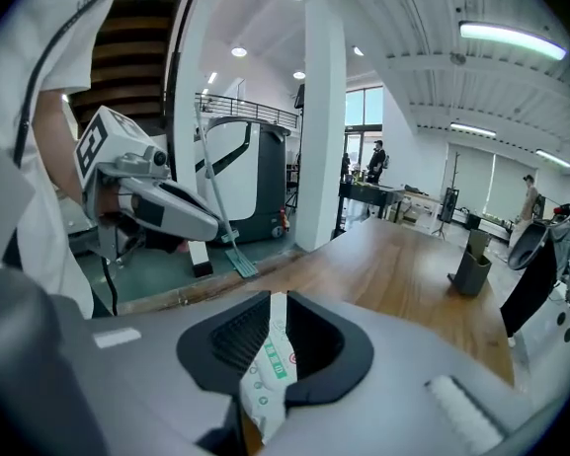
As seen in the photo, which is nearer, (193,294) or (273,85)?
(193,294)

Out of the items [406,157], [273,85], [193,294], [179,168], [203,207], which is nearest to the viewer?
[203,207]

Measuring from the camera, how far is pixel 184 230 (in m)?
0.113

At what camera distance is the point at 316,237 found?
1154 mm

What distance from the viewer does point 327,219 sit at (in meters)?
1.168

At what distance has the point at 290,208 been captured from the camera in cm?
218.6

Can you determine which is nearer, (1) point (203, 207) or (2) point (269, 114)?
(1) point (203, 207)

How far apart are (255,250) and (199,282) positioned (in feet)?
1.751

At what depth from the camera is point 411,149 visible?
3474 mm

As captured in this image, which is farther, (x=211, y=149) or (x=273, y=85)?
(x=273, y=85)

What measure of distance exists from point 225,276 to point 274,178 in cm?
86.1

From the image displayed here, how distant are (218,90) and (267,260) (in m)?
7.023

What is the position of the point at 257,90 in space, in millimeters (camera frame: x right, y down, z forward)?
(-1148, -5924, 4840)

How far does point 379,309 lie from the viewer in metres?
0.259

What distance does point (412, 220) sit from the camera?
301.7 centimetres

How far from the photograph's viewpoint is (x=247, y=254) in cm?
118.1

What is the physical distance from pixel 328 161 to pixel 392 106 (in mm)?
5295

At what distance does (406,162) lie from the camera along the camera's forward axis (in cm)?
372.7

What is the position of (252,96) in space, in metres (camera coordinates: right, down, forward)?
(-1.348, -5.593, 4.873)

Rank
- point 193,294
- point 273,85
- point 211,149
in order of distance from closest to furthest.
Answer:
point 193,294 → point 211,149 → point 273,85

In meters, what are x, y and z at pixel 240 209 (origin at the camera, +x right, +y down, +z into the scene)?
(-0.356, -0.145, 1.152)

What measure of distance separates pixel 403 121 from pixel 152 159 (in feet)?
19.582

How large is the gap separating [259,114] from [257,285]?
7429 mm
